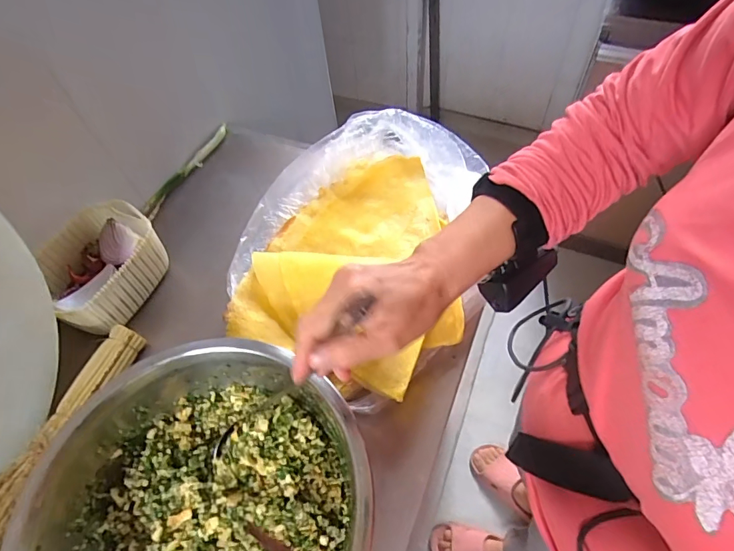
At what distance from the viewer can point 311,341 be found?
11.57 inches

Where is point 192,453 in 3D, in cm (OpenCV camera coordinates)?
(-17.1, 17.3, 42.8)

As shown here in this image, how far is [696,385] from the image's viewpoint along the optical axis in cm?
20.6

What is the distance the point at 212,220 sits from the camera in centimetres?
63.5

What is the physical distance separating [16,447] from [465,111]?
72.85 inches

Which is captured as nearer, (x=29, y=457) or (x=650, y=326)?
(x=650, y=326)

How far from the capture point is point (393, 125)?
1.970 feet

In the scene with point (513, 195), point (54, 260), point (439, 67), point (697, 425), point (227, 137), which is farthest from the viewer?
point (439, 67)

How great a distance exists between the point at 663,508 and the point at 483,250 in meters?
0.18

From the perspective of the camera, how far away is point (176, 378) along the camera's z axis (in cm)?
42.0

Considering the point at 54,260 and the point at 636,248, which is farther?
the point at 54,260

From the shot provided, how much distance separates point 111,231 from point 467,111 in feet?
5.43

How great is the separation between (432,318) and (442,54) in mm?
1547

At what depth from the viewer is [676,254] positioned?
0.742ft

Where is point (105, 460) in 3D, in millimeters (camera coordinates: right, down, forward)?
(-241, 171, 405)

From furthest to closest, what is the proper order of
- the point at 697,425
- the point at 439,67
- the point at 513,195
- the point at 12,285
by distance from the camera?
the point at 439,67
the point at 12,285
the point at 513,195
the point at 697,425

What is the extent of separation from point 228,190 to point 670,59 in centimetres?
55.7

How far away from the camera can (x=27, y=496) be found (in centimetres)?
34.7

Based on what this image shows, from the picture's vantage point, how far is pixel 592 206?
33.3 cm

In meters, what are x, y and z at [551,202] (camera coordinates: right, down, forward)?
(0.136, -0.054, 0.322)

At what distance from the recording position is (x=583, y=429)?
1.137 ft

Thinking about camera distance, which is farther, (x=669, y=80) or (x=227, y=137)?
(x=227, y=137)

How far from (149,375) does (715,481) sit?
409mm
